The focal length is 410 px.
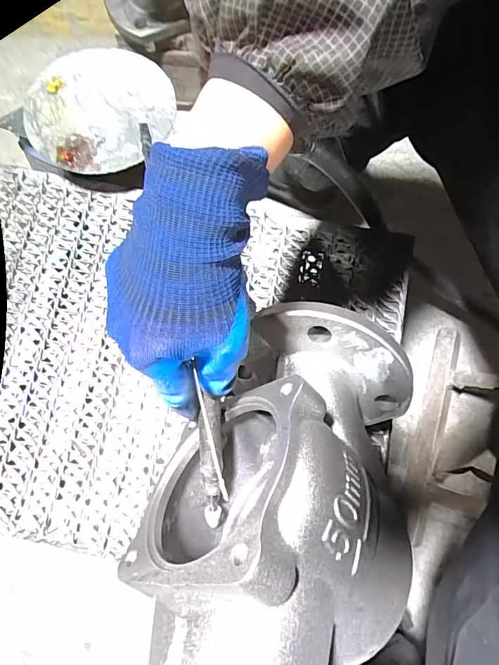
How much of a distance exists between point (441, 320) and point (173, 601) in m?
0.59

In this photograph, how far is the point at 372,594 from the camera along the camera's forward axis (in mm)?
221

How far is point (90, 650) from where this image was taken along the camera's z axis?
0.53m

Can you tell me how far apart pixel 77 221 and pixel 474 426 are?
0.63 metres

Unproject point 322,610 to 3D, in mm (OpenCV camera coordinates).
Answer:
(35, 134, 195)

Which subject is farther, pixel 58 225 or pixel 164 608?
pixel 58 225

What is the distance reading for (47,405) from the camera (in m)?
0.42

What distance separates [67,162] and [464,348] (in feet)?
2.01

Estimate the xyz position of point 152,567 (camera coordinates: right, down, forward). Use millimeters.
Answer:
(-52, 127, 218)

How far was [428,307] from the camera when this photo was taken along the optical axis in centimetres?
65.5

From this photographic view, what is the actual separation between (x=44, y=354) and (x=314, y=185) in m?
0.40

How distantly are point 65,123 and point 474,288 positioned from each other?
626 mm

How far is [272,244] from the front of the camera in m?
0.46

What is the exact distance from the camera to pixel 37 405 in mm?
420

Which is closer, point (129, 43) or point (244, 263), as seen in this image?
point (244, 263)

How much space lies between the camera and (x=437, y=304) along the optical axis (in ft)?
2.15

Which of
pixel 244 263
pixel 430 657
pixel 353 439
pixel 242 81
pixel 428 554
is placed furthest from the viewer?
pixel 428 554

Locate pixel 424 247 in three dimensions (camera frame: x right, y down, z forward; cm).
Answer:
(29.5, -14.3, 68.5)

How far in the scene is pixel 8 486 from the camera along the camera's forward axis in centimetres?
39.8

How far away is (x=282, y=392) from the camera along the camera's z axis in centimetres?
24.7

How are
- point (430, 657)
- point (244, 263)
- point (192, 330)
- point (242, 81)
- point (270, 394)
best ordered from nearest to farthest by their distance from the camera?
1. point (242, 81)
2. point (192, 330)
3. point (270, 394)
4. point (430, 657)
5. point (244, 263)

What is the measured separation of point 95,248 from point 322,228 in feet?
0.85

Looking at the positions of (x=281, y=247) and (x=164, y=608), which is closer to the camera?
(x=164, y=608)
